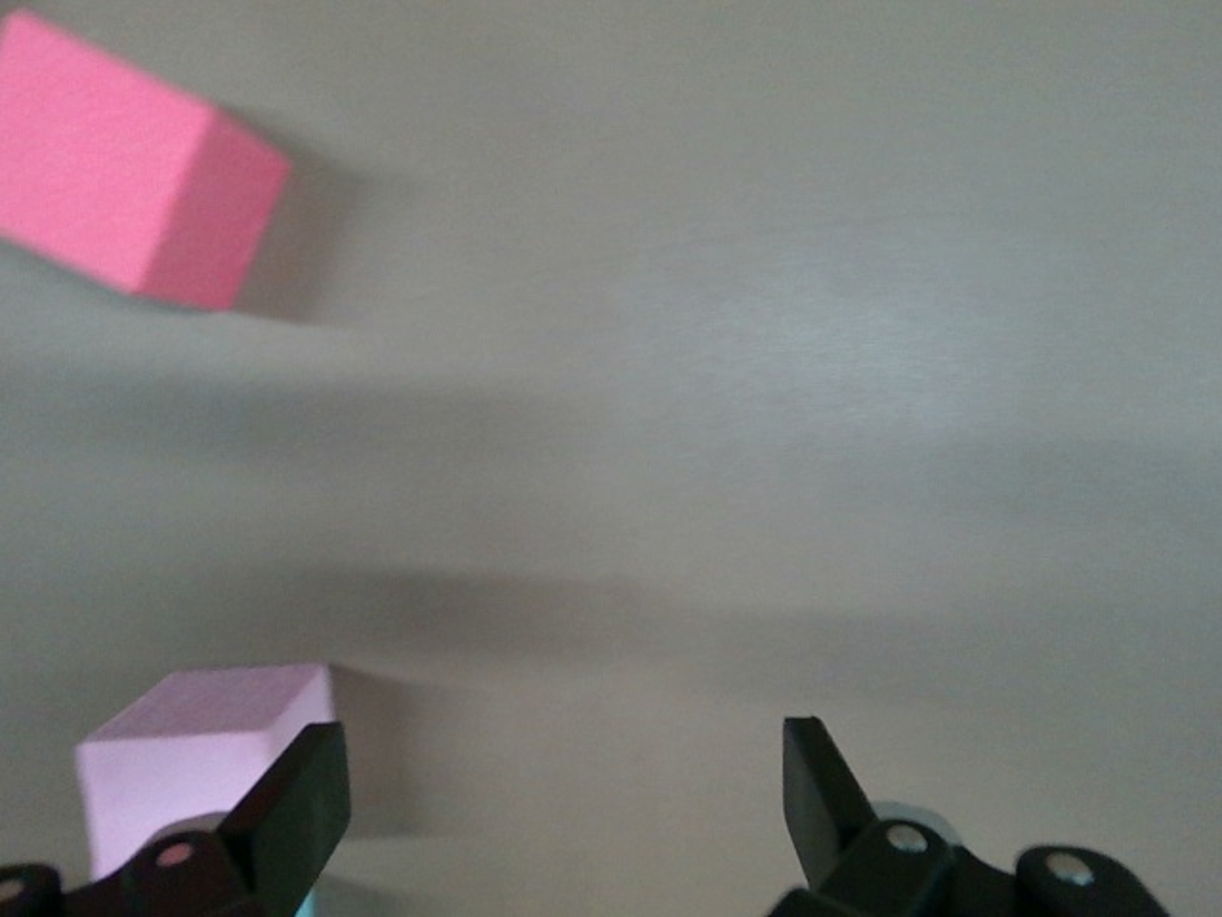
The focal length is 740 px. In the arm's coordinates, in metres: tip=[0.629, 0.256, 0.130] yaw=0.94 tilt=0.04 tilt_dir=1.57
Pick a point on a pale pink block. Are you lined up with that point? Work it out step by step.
Pale pink block: pixel (184, 753)
Going straight down, the gripper lands at: (574, 581)
Offset right in the picture ≈ -0.123 m
Offset up in the picture ≈ -0.037 m
Picture right, in the arm's axes = (cos(yaw), sin(yaw)) = (cos(0.94), sin(0.94)) = (0.590, 0.808)
Picture up, in the arm's axes = (-sin(yaw), cos(yaw)) = (-0.808, 0.590)
Move = offset right × picture right + offset up × picture up = -0.123 × (0.590, 0.808) + (-0.037) × (-0.808, 0.590) = (-0.043, -0.121) m
Goal = tip + move = (0.629, 0.256) + (-0.043, -0.121) = (0.586, 0.135) m
Length of the move = √((-0.043)² + (-0.121)²) = 0.128 m
Lined up (within 0.02 m)? 0.128 ≥ 0.02, so no
